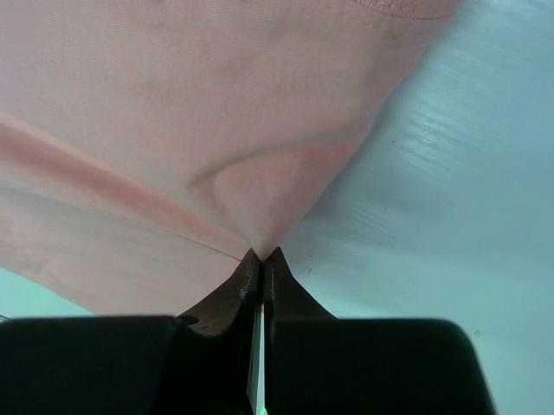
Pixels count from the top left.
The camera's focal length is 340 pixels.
Input: Can you tell how far point <329, 186> is from the camera? Give it in cm. Use a full sentence.
Output: The distance from the camera to point <329, 186> is 13.8cm.
Input: How far does point <518, 76> lie from the point of view of this shot? Give it in cm. Use a full sentence.
Output: The distance between the lens and point <518, 76> is 9.8cm.
Input: Compute the depth of point <56, 133> in camera coordinates. Give it in cm. Use a full sentence.
Output: Point <56, 133> is at a depth of 15.8cm.
Input: How far is point <248, 154> from me, looking through this camera? Give it in cm. Use a full sentence.
Output: The range from the camera to point <248, 154> is 13.6cm.
Input: Estimate how far from the lens point <513, 101> is. Give it in cm. Use a full sentence.
Output: Seen from the camera, point <513, 101> lies at a depth of 10.2cm.
